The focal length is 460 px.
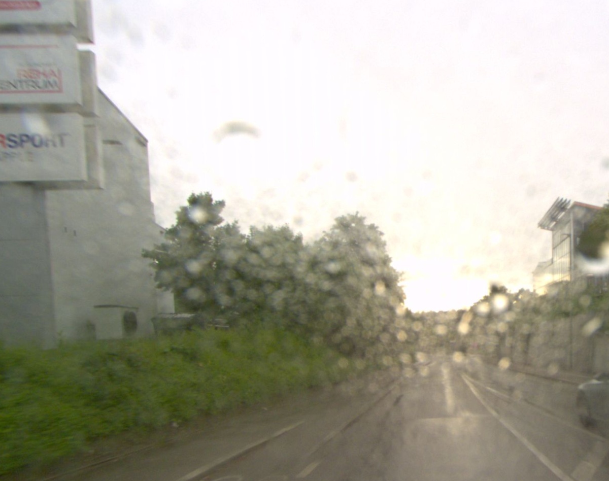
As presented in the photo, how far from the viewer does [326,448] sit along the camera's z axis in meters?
7.70

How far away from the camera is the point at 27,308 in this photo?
10908 mm

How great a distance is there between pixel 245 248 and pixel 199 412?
13.4 m

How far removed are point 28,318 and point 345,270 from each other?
23225 millimetres

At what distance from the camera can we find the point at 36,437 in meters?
6.54

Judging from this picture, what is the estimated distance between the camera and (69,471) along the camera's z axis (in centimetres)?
670

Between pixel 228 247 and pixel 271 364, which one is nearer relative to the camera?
pixel 271 364

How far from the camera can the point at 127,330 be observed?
2072cm

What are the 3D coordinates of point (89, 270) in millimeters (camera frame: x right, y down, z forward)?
(-8578, 1529, 22721)

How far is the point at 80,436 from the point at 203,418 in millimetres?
3181

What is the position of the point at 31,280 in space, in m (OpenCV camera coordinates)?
(-5.16, 0.96, 10.96)

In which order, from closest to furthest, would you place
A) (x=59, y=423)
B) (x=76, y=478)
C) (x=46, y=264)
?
1. (x=76, y=478)
2. (x=59, y=423)
3. (x=46, y=264)

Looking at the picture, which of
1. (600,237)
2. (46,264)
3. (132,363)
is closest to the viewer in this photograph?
(132,363)

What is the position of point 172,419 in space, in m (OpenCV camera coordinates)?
(-2.48, 3.44, 9.34)

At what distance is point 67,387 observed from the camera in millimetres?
8170

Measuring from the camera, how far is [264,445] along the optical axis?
8015 millimetres

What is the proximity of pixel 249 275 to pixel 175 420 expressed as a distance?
12.3m

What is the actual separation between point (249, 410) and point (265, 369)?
115 inches

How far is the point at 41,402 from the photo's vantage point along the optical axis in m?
7.20

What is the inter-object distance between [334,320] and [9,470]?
2602 centimetres

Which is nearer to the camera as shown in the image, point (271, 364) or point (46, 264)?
point (46, 264)

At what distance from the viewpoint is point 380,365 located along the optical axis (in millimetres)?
37047
